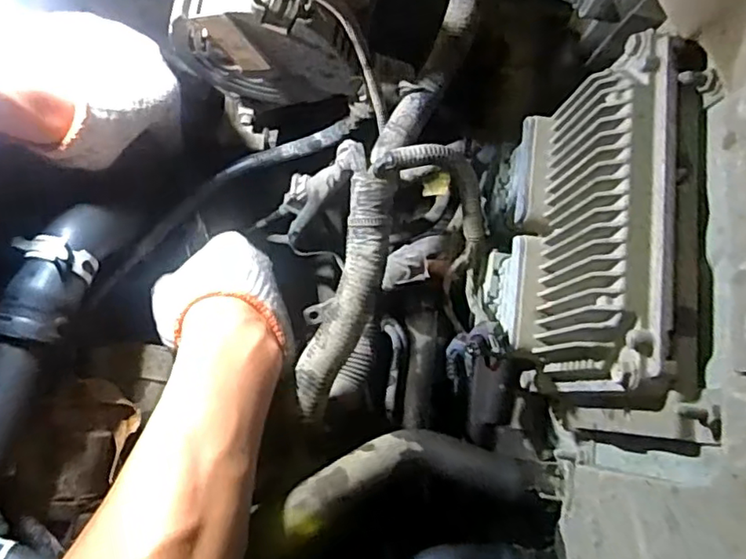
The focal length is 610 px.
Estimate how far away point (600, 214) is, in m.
0.303
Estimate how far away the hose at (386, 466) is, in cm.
36.2
